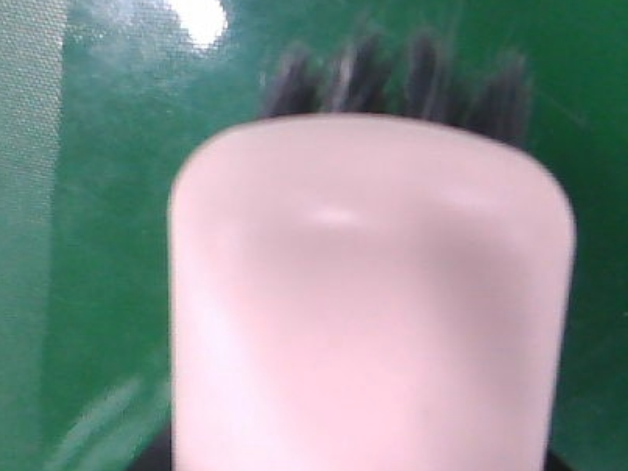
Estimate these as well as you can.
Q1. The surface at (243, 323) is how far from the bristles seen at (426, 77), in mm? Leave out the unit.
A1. 124

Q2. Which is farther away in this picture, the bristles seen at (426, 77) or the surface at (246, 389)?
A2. bristles seen at (426, 77)

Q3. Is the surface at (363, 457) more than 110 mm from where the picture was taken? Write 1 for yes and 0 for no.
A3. 0

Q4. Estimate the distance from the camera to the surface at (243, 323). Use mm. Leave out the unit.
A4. 82

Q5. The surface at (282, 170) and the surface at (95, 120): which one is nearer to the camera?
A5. surface at (282, 170)

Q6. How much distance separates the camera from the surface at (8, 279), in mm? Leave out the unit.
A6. 229

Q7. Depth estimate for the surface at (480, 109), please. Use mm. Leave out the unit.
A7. 188

